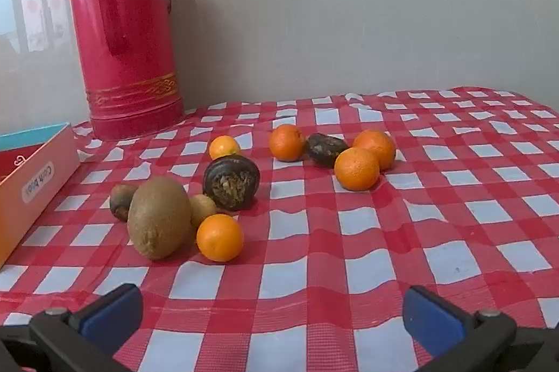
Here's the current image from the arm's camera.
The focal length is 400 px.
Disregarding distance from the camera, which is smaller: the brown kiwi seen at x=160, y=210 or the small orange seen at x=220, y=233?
The small orange
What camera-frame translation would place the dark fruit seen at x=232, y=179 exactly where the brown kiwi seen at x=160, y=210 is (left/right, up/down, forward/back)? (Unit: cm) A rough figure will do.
Left: 4 cm / down: 2 cm / back: 6 cm
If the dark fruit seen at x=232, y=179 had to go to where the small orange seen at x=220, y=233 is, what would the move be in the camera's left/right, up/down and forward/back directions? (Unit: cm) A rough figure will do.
Left: 0 cm / down: 4 cm / back: 6 cm
